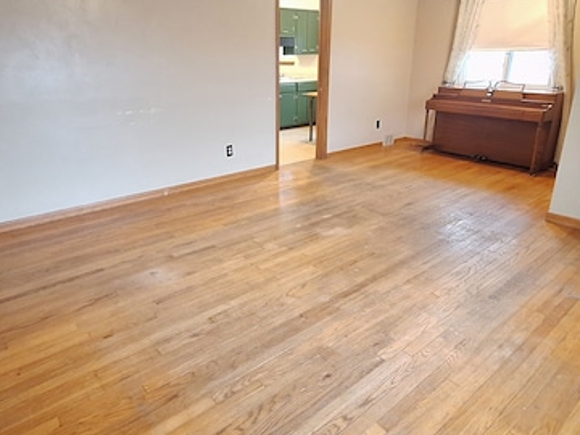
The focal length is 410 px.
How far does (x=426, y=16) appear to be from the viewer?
5533 millimetres

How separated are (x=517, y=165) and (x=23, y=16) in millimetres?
5197

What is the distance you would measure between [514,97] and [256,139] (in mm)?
3130

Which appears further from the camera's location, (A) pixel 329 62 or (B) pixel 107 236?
(A) pixel 329 62

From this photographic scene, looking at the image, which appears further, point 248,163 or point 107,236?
point 248,163

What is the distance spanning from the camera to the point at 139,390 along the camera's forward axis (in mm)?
1737

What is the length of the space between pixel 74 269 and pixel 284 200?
1.88 m

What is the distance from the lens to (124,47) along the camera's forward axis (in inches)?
127

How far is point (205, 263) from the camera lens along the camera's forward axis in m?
2.71

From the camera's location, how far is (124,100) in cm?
337

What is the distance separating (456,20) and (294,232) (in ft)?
13.3

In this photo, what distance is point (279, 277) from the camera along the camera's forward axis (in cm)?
255

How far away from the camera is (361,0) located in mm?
4860

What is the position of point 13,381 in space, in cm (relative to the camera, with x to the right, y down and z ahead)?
(-118, 68, 176)

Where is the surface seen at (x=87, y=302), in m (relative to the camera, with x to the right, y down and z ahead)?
(-1.14, 0.46, 2.28)

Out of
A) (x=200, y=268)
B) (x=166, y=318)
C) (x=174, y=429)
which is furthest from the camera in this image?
(x=200, y=268)

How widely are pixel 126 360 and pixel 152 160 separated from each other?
7.35 feet

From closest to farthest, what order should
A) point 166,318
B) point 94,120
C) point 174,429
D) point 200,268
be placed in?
point 174,429, point 166,318, point 200,268, point 94,120

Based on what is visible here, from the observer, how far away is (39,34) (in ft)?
9.23

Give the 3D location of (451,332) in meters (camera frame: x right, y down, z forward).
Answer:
(0.79, 0.55, 2.11)

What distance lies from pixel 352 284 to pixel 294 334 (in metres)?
0.57

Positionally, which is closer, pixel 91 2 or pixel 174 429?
pixel 174 429

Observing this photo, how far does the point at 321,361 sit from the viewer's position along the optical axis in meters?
1.91
